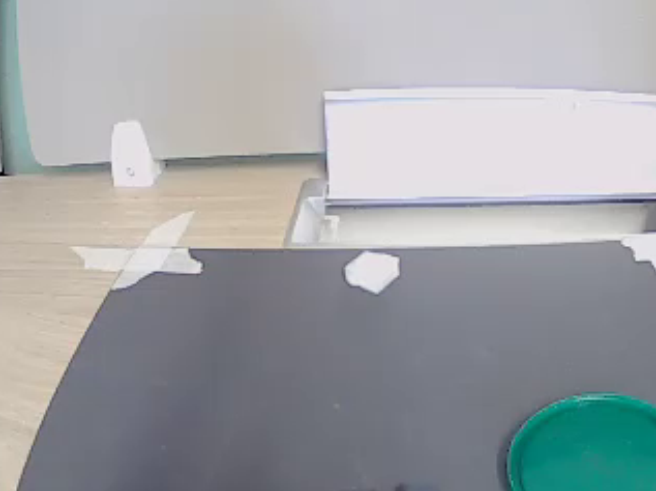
Question: Find the distance between pixel x=439, y=46 and the camera. (in centimeters) A rough figure will do. Don't use digits.
Answer: forty-four centimetres

Question: Estimate the camera's range to pixel x=189, y=56. (in centimeters) A rough figure will do. Don't use digits.
Answer: forty-six centimetres

Question: Of pixel x=5, y=220 and pixel x=505, y=272, which has the smaller depth?
Answer: pixel x=505, y=272

Question: Which one is closer up, pixel x=65, y=264 or pixel x=373, y=135?
Answer: pixel x=65, y=264

Question: In this picture, how far from the camera is pixel x=543, y=268 in centimeters? A rough figure will do. Don't use digits.
Answer: thirty-five centimetres

Question: Now find how far pixel x=439, y=46 is from pixel x=5, y=220. (in centimeters) A rough figure will do. Don't use digits.
Answer: forty-four centimetres

